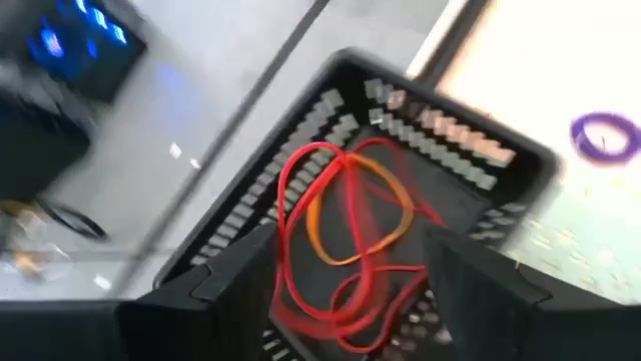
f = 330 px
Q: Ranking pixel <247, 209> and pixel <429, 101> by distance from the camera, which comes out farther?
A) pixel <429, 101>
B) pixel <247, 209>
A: B
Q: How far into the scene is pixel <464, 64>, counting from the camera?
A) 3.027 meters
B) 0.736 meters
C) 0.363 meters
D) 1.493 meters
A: C
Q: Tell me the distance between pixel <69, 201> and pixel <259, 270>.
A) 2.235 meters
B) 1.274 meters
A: A
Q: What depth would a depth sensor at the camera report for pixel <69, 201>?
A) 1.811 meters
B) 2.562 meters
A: A
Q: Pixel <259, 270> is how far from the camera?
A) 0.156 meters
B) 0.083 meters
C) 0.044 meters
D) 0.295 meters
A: B
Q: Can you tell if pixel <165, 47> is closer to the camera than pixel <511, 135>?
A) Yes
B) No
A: B
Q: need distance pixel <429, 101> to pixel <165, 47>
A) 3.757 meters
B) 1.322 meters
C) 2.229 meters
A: C
